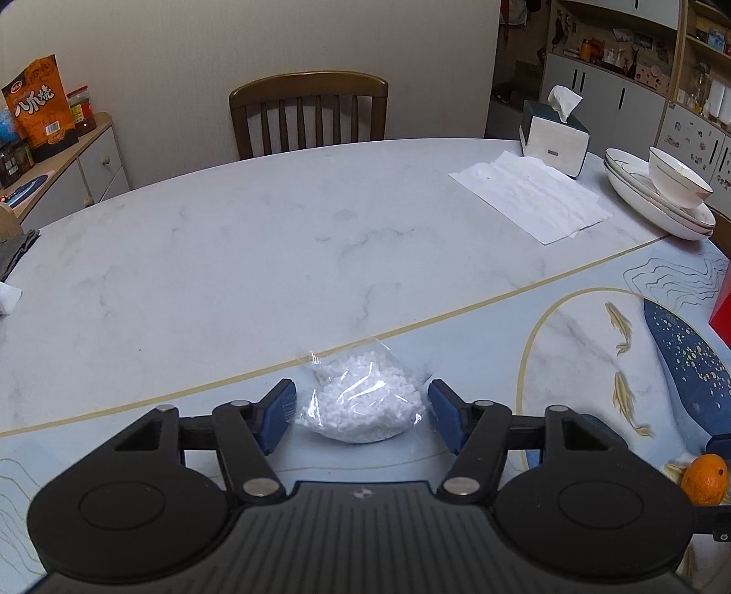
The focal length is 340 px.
[INFO] the point at (187, 151) z distance from camera: 86.5 centimetres.
[INFO] the wooden chair at (308, 85) distance from viewpoint: 83.2 centimetres.
[INFO] closer to viewer the marble-patterned table at (274, 274) vs the point at (450, 136): The marble-patterned table at (274, 274).
[INFO] the point at (329, 297) depth from viewpoint: 22.1 centimetres.
